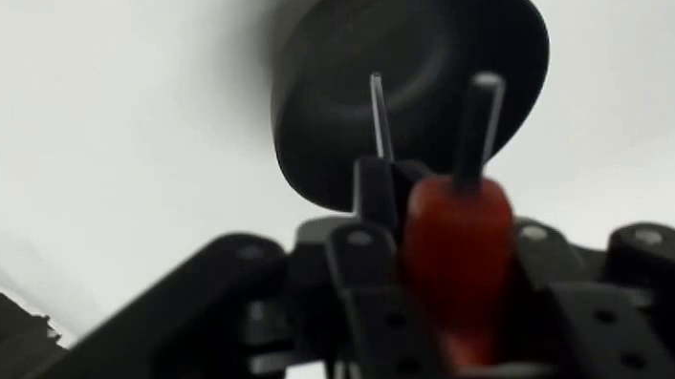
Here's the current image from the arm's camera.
Is it the case that the surface at (365,23) lies farther from the camera than the surface at (609,63)?
no

distance camera the surface at (181,154)
Give it in meters.
0.445 m

What is the distance between the camera and the surface at (398,86) (meters)?
0.434 m

Calculate the distance from the surface at (662,26) to the surface at (185,185). Give it in meters.
0.338 m

How far off is the surface at (662,26) from whoever took this picture (meters)?
0.489 m

